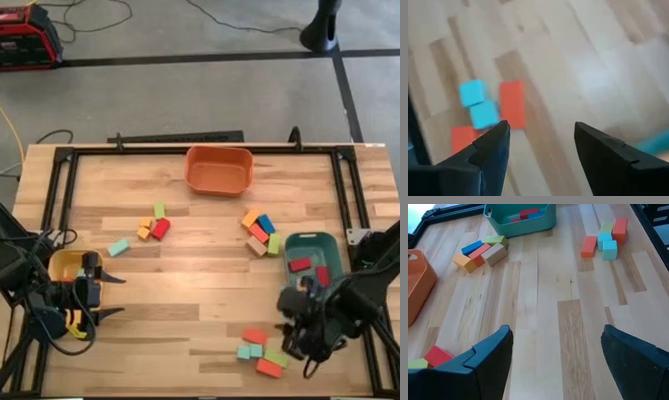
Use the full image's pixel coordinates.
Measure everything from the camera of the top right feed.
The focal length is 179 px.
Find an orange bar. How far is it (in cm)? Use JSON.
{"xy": [512, 104], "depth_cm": 22.9}
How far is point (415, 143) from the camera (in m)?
0.262
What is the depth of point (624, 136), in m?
0.219
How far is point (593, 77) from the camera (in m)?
0.235
